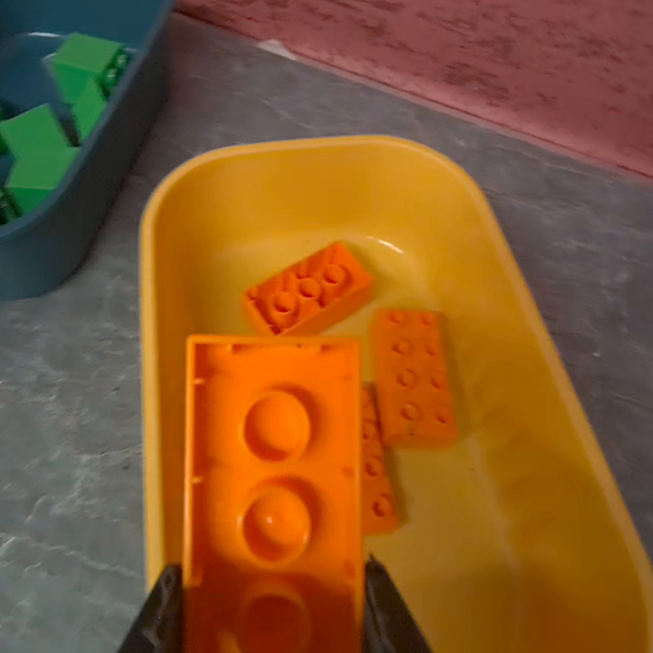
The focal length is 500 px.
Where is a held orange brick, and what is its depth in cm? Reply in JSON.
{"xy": [272, 468], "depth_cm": 8.6}
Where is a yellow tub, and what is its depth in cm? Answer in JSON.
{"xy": [507, 575], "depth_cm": 21.7}
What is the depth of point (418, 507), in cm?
23.1
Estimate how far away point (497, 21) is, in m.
0.339
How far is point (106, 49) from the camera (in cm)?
34.0
